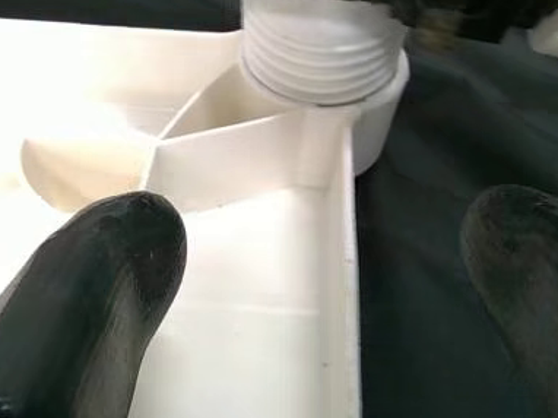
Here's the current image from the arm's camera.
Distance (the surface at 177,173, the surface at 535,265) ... 135 millimeters.
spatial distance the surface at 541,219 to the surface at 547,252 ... 7 millimeters.
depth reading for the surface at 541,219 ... 83 millimeters.
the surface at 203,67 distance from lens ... 230 millimeters.
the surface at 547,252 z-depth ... 77 millimeters.
